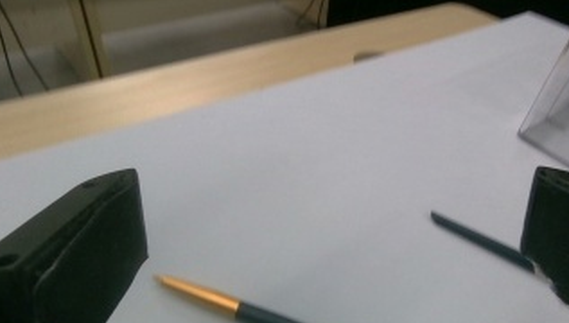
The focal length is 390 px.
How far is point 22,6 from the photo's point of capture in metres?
1.100

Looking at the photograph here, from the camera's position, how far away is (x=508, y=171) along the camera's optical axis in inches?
9.75

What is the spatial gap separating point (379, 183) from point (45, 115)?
0.244 metres

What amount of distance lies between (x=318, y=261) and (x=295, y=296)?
0.022 metres

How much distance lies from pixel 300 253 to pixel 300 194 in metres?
0.040

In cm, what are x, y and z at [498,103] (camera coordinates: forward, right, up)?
(31.0, 17.4, 4.7)

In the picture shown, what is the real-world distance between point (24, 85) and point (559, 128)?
1.570m

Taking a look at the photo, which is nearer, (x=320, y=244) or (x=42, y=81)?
(x=320, y=244)

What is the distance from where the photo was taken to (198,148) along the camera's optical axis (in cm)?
24.4

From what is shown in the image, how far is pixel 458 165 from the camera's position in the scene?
0.248 m

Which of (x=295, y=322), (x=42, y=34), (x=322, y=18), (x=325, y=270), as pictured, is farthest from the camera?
(x=322, y=18)

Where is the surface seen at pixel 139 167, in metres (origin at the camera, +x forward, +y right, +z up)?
(0.227, -0.084, -0.004)

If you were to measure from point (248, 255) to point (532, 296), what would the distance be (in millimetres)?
135

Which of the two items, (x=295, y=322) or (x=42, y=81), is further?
(x=42, y=81)

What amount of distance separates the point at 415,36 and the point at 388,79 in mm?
154

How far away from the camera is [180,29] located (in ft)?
5.906

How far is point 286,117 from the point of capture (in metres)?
0.274

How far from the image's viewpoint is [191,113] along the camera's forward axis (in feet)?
0.888

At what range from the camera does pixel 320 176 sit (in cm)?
23.2

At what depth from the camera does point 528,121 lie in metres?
0.267

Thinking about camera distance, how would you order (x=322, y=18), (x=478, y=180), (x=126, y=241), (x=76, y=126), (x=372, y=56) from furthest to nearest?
(x=322, y=18) → (x=372, y=56) → (x=76, y=126) → (x=478, y=180) → (x=126, y=241)

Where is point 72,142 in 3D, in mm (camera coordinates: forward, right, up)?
(239, -129, 12)

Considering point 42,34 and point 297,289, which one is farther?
point 42,34
